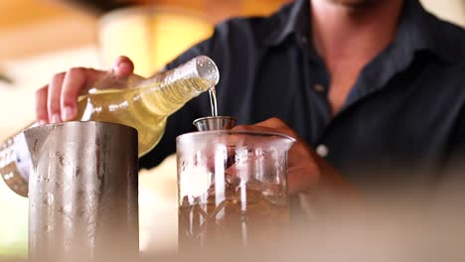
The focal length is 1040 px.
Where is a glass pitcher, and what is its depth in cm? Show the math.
Pixel: (232, 188)
Edge pixels: (199, 246), (262, 132)
Size in pixels = √((262 - 199)² + (246 - 132)²) = 130 px
Physical size ≈ 12.0 cm
Depth = focal length × physical size / size in pixels = 1040 × 12.0 / 130 = 96.0 cm
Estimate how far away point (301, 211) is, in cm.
128.3
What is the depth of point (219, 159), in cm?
94.8
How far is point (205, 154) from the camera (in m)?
0.953
